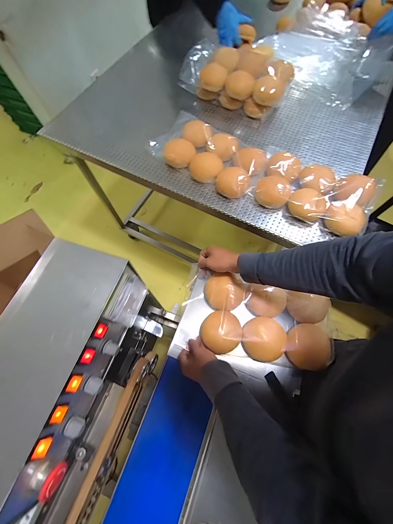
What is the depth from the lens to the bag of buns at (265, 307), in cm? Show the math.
Edges: (201, 323), (333, 347)
True size across the view ≈ 33.5 cm
Apparent size = sqrt((333 - 201)^2 + (347 - 323)^2) = 134 px
Focal length ≈ 220 px
Distance from the camera = focal length * true size / apparent size = 220 * 33.5 / 134 = 55.0 cm
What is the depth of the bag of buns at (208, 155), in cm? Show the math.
Edges: (151, 141), (245, 193)
True size across the view ≈ 33.7 cm
Apparent size = sqrt((245 - 151)^2 + (193 - 141)^2) = 107 px
Distance from the camera = focal length * true size / apparent size = 220 * 33.7 / 107 = 69.3 cm
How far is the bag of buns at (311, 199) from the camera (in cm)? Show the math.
Edges: (260, 179), (368, 220)
True size across the view ≈ 32.3 cm
Apparent size = sqrt((368 - 260)^2 + (220 - 179)^2) = 116 px
Distance from the camera = focal length * true size / apparent size = 220 * 32.3 / 116 = 61.3 cm
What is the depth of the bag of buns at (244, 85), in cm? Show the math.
Edges: (187, 55), (286, 91)
True size across the view ≈ 38.7 cm
Apparent size = sqrt((286 - 187)^2 + (91 - 55)^2) = 105 px
Distance from the camera = focal length * true size / apparent size = 220 * 38.7 / 105 = 81.1 cm
